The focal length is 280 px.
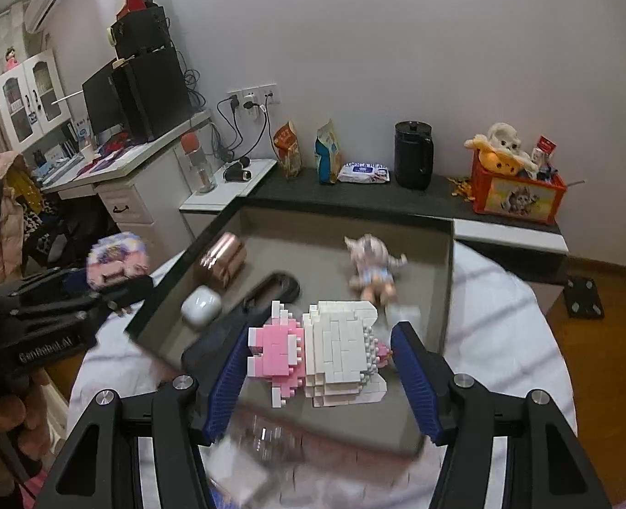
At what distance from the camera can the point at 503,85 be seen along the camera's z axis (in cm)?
68.3

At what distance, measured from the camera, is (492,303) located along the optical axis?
249 mm

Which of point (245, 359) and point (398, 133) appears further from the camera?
point (398, 133)

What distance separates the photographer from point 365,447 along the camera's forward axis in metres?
0.14

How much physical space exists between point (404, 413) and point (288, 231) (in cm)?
25.8

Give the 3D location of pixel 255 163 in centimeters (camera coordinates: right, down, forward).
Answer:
(-26.6, -41.7, 122.8)

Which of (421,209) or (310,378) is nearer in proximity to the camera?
(310,378)

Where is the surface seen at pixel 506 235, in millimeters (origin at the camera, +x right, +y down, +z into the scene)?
(606, -62, 735)

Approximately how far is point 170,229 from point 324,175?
2.166 feet

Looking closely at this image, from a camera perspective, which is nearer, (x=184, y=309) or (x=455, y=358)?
(x=455, y=358)

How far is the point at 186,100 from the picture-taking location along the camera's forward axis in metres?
1.03

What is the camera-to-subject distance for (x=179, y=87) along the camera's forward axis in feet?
3.18

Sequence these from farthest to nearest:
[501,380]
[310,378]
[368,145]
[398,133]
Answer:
1. [368,145]
2. [398,133]
3. [501,380]
4. [310,378]

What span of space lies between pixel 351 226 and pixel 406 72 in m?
0.81

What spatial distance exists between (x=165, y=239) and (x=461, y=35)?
134.2cm

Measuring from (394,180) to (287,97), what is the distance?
0.54 meters

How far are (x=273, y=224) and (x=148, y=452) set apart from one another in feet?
1.03

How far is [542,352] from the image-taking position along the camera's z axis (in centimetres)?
19.4

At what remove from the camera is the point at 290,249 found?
0.36 m

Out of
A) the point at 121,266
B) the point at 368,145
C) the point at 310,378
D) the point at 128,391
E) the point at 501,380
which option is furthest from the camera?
the point at 368,145

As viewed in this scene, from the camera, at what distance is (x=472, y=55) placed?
660mm

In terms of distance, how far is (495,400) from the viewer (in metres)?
0.06

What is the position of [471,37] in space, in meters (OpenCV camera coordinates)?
(0.519, -0.722, 0.616)
